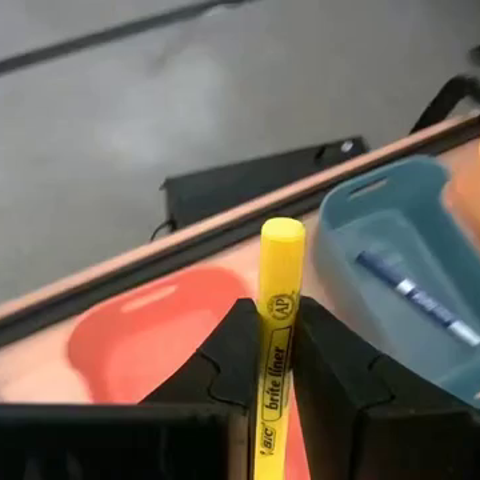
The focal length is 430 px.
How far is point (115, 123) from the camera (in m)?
1.43
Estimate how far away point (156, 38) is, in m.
1.60
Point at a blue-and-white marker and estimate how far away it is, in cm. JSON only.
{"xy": [402, 284], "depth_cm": 41.3}
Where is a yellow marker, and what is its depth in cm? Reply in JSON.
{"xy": [284, 232], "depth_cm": 8.8}
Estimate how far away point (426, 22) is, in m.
1.83
